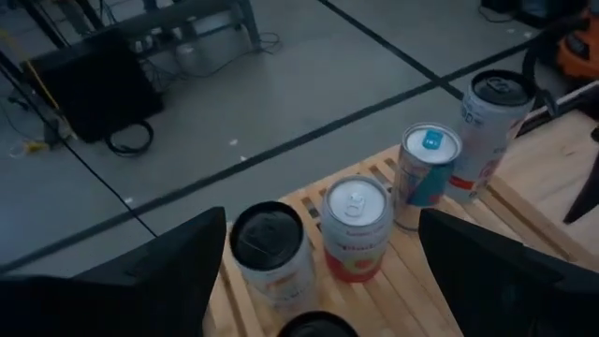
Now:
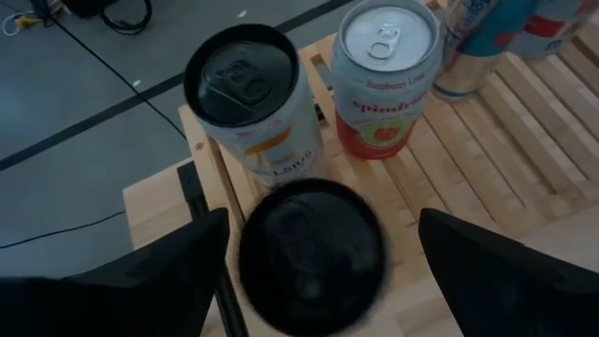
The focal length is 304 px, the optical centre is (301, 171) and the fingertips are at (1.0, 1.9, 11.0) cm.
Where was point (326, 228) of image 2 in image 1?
out of view
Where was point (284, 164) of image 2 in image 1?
[292, 292]
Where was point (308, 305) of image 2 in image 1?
out of view
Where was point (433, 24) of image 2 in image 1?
[385, 193]
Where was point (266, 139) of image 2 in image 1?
[282, 277]
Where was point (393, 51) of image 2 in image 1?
[361, 211]
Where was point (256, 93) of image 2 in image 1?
[277, 247]
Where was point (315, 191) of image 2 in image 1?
[318, 319]
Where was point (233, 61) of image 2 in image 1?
[261, 225]
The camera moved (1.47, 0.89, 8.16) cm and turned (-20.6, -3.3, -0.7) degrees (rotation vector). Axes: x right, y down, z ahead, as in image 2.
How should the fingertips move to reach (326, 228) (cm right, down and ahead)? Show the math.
Same point in image 1: out of view, so can't triangulate
Estimated depth ≈ 10.1 cm
Right of the camera = (x - centre x) * depth / focal length = (326 - 301) * 10.1 / 304 = 0.8 cm
Down from the camera = (y - centre y) * depth / focal length = (228 - 171) * 10.1 / 304 = 1.9 cm
From the fingertips = (right, down, depth) - fingertips = (0.8, 1.9, 10.1) - (1.0, 1.9, 11.0) = (-0.2, 0.0, -0.9) cm
Between the fingers? yes
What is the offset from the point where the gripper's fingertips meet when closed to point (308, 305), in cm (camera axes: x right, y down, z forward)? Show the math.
Same point in image 1: out of view, so can't triangulate
Estimated depth ≈ 9.7 cm
Right of the camera = (x - centre x) * depth / focal length = (308 - 301) * 9.7 / 304 = 0.2 cm
Down from the camera = (y - centre y) * depth / focal length = (305 - 171) * 9.7 / 304 = 4.3 cm
From the fingertips = (right, down, depth) - fingertips = (0.2, 4.3, 9.7) - (1.0, 1.9, 11.0) = (-0.8, 2.4, -1.3) cm
Between the fingers? no
